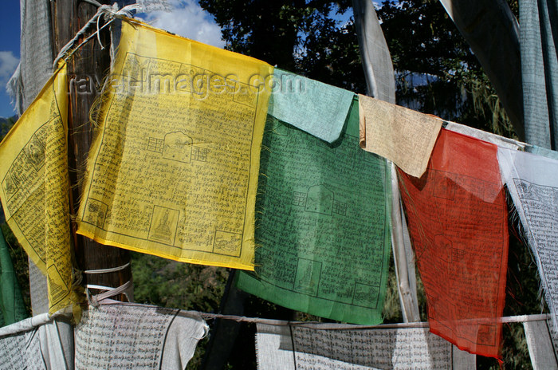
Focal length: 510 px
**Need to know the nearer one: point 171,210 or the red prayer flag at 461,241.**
point 171,210

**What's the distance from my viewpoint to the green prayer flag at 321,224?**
The green prayer flag at 321,224 sits about 74cm away.

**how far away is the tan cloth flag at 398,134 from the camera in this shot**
Close to 81cm.

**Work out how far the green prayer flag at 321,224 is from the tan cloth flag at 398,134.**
Best guess: 20cm.

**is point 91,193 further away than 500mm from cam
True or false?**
true

